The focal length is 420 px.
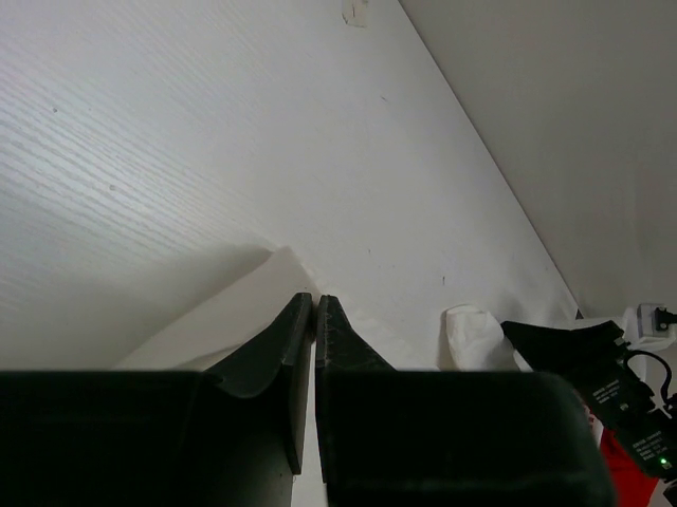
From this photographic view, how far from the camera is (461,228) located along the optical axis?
0.456 metres

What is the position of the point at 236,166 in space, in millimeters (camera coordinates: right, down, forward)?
(-59, -57, 259)

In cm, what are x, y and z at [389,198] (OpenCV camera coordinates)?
(5.2, -5.2, 36.5)

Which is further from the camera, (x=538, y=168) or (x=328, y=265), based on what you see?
(x=538, y=168)

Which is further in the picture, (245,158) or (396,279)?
(396,279)

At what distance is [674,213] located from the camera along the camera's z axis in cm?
46.8

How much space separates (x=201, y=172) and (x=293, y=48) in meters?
0.113

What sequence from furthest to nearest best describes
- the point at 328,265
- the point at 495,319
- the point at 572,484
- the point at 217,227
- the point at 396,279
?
the point at 495,319, the point at 396,279, the point at 328,265, the point at 217,227, the point at 572,484

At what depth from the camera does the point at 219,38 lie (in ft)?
0.802

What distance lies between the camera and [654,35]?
30.5 centimetres

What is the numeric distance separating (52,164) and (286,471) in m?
0.186

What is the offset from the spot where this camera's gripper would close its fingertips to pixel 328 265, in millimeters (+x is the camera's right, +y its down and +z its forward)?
(4, -11, 170)

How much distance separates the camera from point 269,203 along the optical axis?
0.912 ft

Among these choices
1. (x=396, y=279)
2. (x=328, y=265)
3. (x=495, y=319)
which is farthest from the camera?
(x=495, y=319)

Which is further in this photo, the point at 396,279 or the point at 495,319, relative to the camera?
the point at 495,319

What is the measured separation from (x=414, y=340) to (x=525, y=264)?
274 mm

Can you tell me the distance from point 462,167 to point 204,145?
0.299 metres

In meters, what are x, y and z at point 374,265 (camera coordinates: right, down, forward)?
(0.038, 0.007, 0.358)

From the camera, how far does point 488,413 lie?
0.102 ft

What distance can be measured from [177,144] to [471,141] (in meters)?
0.335

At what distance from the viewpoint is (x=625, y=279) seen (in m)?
0.635

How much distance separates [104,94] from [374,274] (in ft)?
0.774

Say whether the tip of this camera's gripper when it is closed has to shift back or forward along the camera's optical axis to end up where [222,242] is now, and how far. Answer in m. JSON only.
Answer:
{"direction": "forward", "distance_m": 0.107}

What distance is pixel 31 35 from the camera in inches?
7.22

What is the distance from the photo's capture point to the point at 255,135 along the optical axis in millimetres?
266

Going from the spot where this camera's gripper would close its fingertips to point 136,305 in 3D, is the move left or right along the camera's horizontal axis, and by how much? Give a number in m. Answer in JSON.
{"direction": "left", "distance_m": 0.099}

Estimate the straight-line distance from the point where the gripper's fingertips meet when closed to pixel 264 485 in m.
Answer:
0.083
